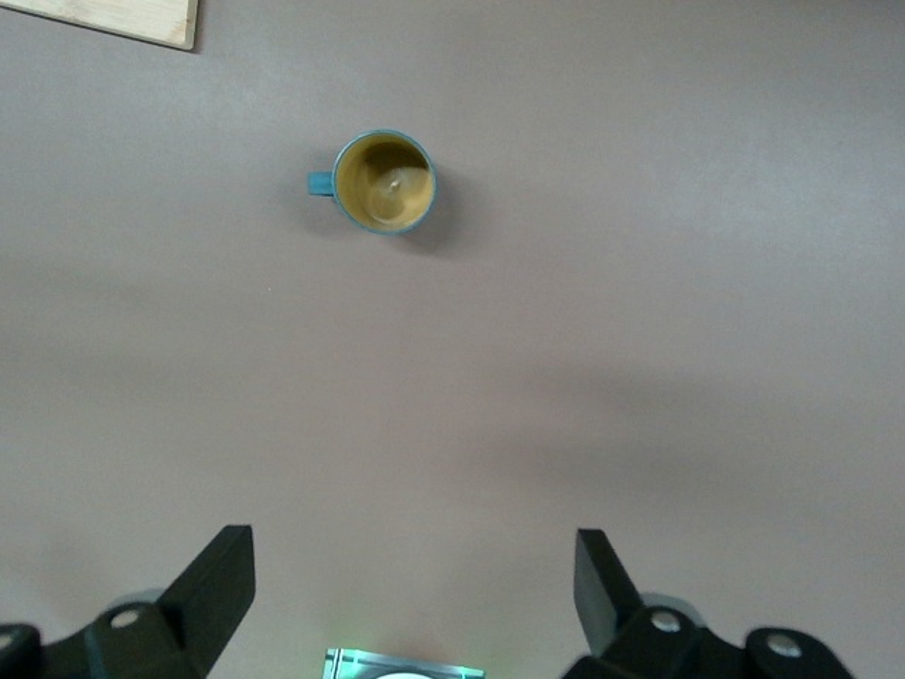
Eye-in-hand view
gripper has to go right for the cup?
no
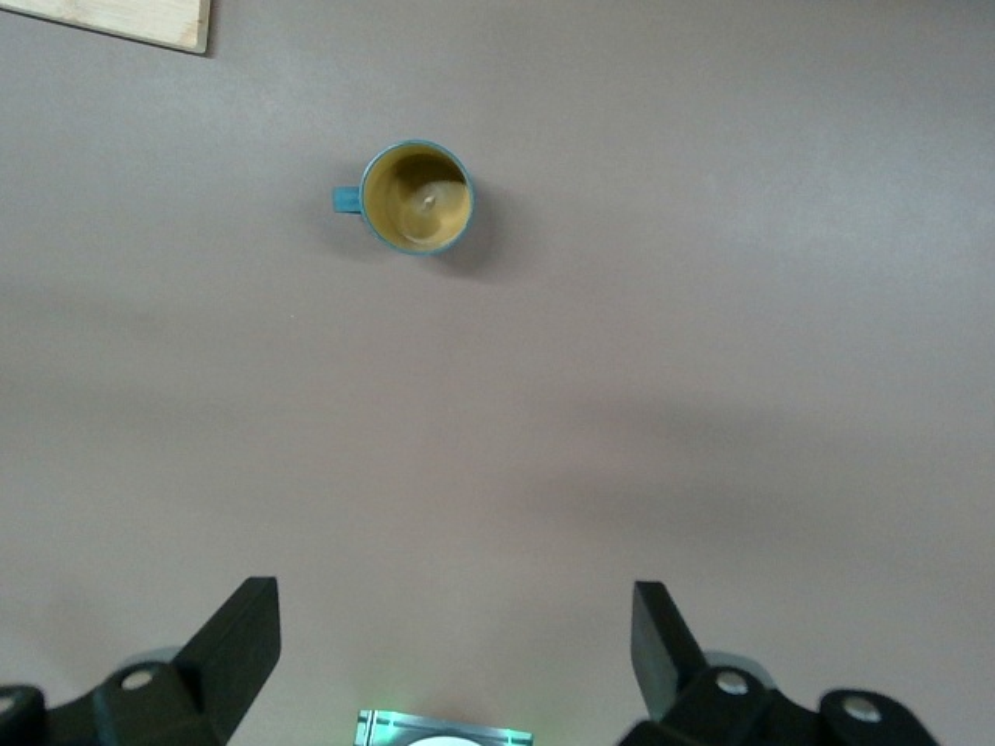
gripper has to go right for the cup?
no
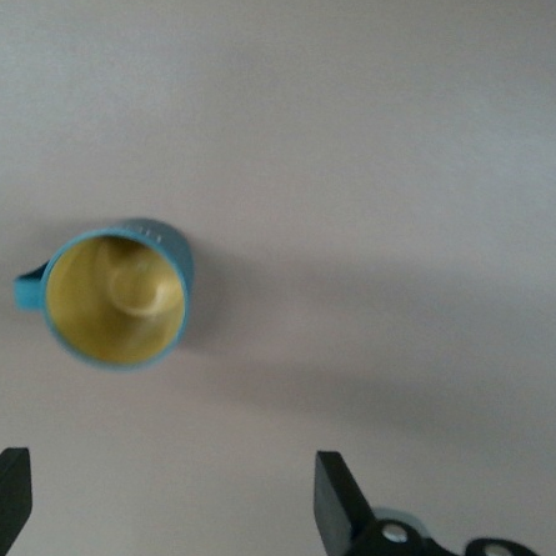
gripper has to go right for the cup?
no
